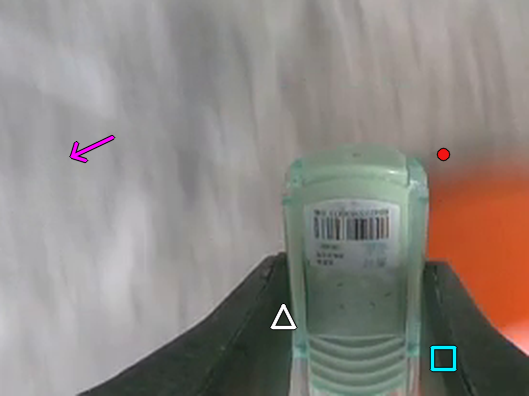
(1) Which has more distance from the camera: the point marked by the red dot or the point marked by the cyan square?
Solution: point marked by the red dot
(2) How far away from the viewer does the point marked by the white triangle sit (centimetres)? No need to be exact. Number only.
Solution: 12
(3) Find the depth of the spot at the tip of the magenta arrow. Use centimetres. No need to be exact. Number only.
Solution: 26
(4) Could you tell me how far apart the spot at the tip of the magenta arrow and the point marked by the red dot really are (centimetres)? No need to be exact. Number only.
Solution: 13
